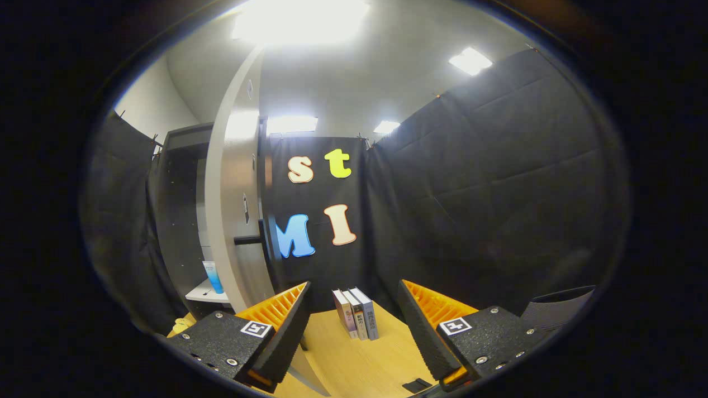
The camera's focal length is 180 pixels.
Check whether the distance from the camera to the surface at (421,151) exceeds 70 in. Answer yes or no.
no
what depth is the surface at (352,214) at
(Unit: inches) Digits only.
50.5
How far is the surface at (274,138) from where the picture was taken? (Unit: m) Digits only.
1.300
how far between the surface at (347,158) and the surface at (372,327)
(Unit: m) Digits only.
1.314
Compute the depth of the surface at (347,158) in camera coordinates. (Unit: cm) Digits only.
144.8
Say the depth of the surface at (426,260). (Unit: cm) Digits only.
81.6
